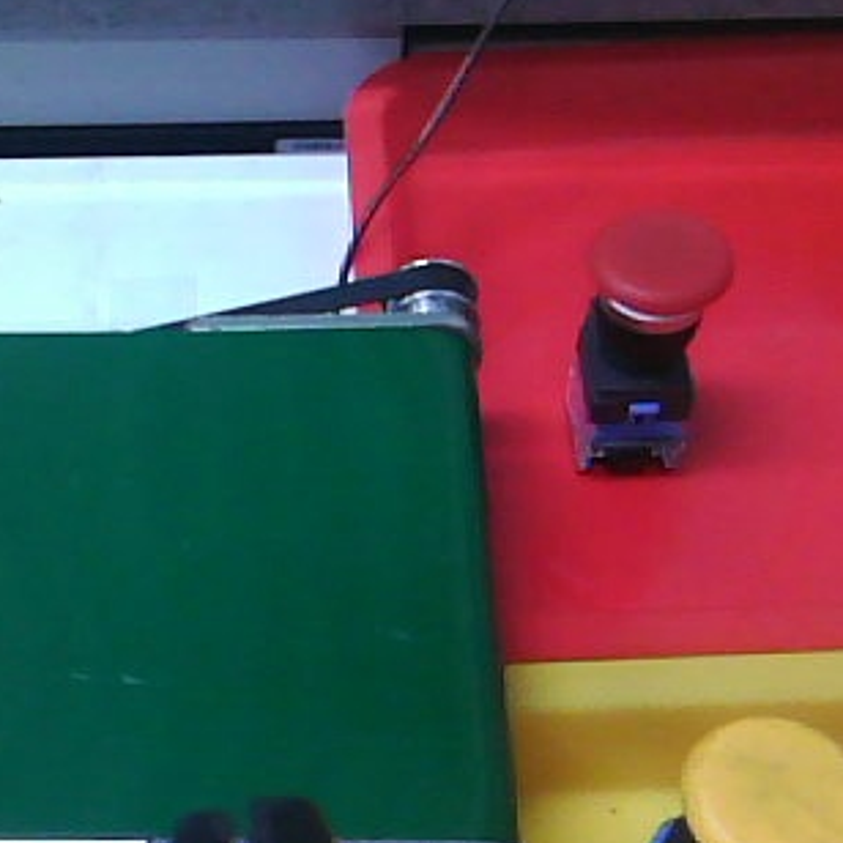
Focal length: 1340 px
- Turn the image a quarter turn counterclockwise. Which of the red button at <660, 264> or the yellow cap at <781, 811> would then be further right?
- The yellow cap
- Reading the image from its top edge downward, does the yellow cap at <781, 811> come after the red button at <660, 264>?
- Yes
- If the yellow cap at <781, 811> were pushed a little toward the right edge of the frame, would it get farther from the centre?
- Yes
